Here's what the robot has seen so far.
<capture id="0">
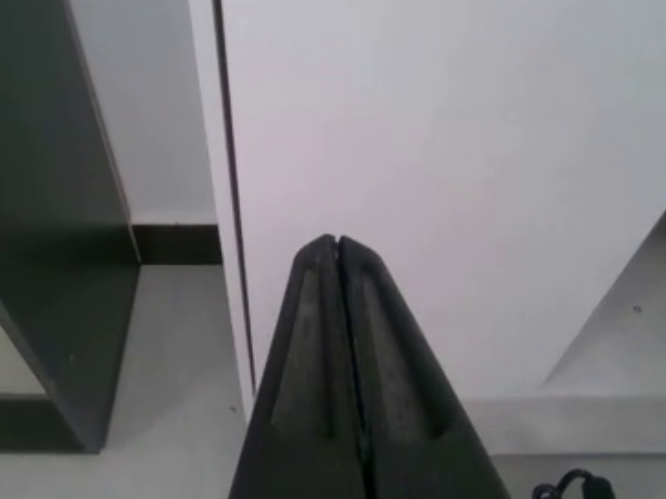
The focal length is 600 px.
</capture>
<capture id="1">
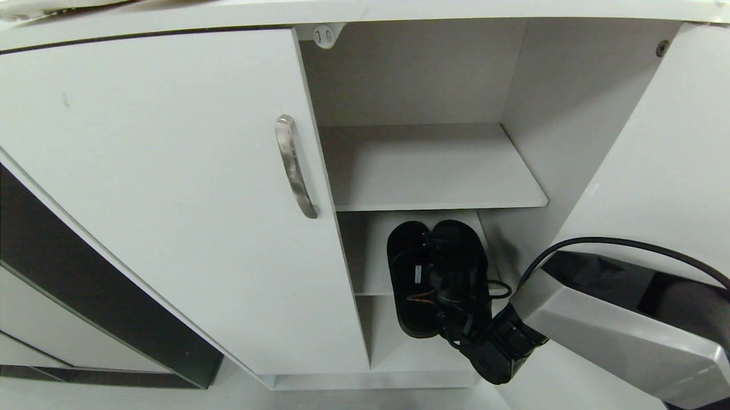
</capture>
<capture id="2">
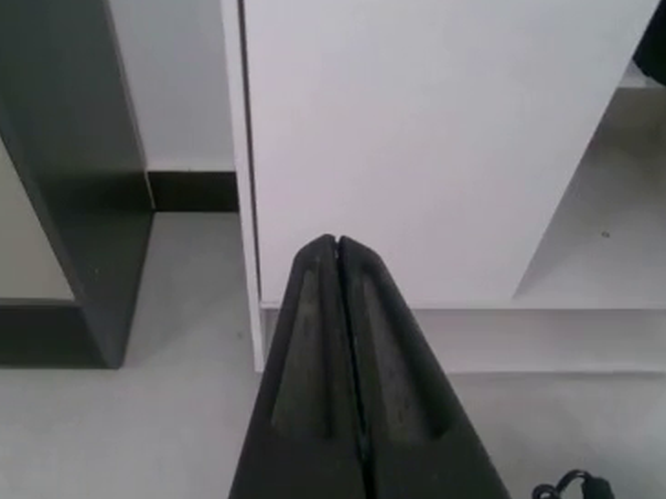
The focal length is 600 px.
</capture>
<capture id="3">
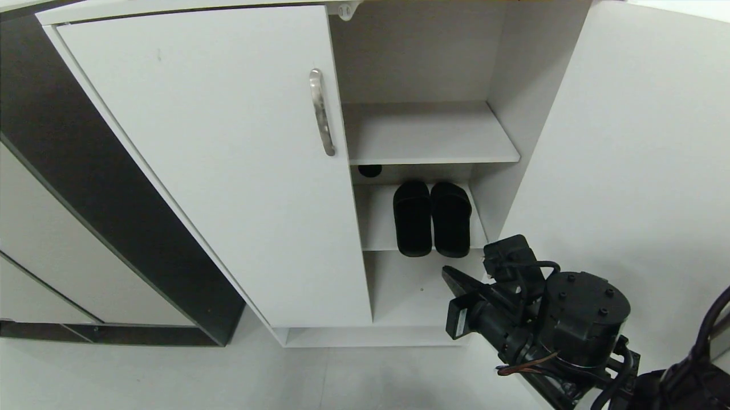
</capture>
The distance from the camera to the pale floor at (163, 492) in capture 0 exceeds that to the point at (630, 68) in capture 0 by 29.1 cm.
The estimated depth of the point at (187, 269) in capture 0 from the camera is 81.9 cm.
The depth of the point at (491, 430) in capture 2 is 68.9 cm.
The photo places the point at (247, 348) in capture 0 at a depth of 52.0 cm.
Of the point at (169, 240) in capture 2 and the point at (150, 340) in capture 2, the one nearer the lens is the point at (150, 340) in capture 2.
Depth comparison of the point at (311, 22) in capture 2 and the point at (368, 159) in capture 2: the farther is the point at (368, 159) in capture 2.
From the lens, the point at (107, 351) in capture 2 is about 67.8 cm away.
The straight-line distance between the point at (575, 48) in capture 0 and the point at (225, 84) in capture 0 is 18.2 cm.
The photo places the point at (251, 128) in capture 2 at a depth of 47.6 cm.
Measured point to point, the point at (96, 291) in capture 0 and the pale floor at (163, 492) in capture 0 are 23.3 cm apart.
